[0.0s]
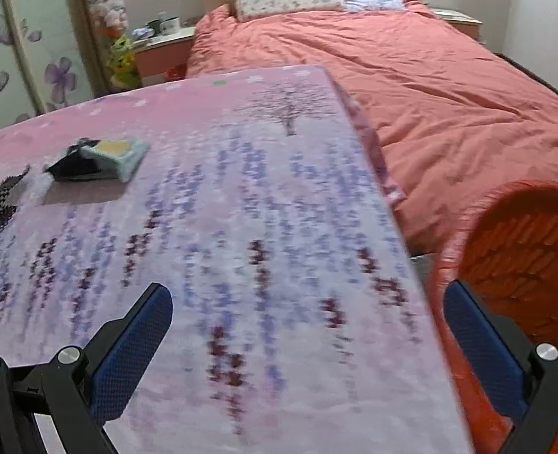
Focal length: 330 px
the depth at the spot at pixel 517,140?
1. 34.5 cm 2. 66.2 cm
2.
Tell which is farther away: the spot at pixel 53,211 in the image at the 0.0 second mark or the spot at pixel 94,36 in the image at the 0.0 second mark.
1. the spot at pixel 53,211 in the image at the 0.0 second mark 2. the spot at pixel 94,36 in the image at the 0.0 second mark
2.
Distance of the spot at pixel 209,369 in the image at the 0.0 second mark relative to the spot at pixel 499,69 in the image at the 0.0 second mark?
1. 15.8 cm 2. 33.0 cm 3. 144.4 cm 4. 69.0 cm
3.
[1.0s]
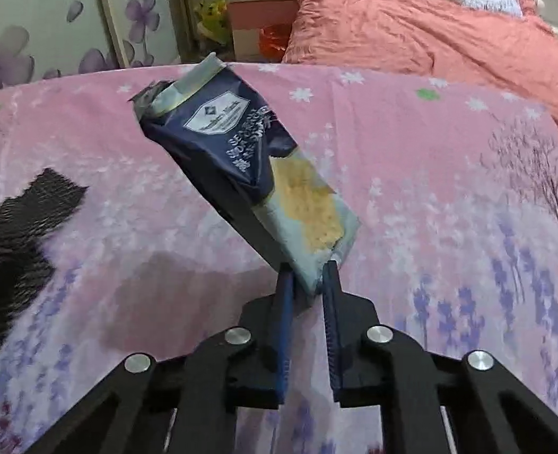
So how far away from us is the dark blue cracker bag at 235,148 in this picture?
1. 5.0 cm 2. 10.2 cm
2.
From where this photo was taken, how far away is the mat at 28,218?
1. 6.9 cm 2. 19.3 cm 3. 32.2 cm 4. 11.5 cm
2.
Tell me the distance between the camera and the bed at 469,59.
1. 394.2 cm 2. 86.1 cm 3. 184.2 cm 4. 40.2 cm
2.
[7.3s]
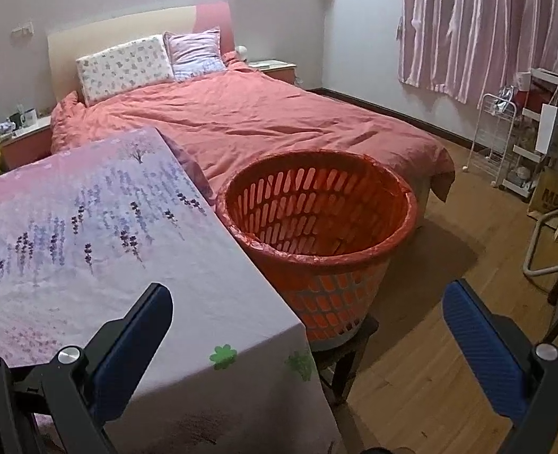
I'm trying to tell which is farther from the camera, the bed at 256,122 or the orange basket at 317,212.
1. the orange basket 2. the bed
2.
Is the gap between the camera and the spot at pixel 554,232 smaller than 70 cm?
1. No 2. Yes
1.
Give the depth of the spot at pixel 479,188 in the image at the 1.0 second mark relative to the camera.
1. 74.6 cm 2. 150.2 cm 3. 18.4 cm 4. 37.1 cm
3.
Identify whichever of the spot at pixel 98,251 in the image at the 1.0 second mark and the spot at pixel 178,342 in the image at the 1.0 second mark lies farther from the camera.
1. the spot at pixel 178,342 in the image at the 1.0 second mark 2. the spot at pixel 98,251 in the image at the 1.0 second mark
2.
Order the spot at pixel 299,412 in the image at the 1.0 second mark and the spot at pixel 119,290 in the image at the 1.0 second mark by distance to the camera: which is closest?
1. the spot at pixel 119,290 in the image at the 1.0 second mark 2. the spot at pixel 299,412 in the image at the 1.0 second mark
2.
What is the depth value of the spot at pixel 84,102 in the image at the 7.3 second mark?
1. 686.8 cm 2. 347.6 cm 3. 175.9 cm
3.
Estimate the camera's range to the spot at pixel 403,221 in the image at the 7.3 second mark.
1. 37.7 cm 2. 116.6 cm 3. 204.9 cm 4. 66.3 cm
1.
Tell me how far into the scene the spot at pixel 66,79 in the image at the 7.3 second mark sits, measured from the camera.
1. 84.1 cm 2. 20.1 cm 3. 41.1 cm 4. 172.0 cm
4.
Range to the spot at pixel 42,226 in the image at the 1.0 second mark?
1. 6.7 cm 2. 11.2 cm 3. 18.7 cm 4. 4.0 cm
3.
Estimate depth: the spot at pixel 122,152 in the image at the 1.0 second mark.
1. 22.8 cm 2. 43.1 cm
1.
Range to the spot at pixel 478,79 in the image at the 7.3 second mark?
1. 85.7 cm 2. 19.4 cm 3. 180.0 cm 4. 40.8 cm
3.
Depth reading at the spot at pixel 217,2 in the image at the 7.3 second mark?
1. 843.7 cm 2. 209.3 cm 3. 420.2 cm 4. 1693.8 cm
2.
